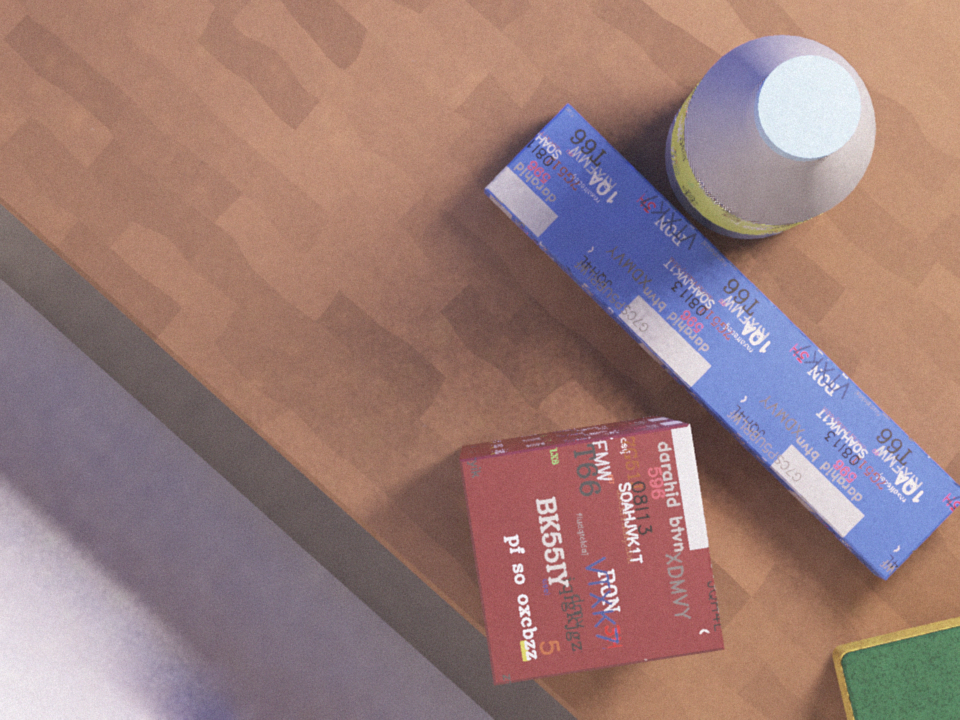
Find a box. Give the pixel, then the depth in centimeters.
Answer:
[725,342], 121.1 centimeters

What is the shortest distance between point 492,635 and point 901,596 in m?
0.247

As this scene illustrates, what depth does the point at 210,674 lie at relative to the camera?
1340 mm

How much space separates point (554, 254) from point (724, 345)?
0.067 m

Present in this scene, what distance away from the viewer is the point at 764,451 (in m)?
1.211

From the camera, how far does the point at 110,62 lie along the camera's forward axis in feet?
4.090

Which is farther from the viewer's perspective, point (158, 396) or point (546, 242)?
point (158, 396)

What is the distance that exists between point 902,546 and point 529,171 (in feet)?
0.606

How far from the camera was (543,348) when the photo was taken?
4.089 ft

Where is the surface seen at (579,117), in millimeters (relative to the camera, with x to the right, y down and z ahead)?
(35, -85, 1211)

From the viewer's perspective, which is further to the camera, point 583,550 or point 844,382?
point 844,382

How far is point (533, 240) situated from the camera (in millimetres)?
1241

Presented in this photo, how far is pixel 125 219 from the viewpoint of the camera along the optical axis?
1.246m

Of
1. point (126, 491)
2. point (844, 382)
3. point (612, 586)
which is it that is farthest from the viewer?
point (126, 491)

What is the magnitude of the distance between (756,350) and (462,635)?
984 millimetres

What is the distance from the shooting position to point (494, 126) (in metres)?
1.247

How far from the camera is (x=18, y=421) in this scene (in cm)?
157.6

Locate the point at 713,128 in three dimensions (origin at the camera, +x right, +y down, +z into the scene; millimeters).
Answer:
(73, -73, 1090)
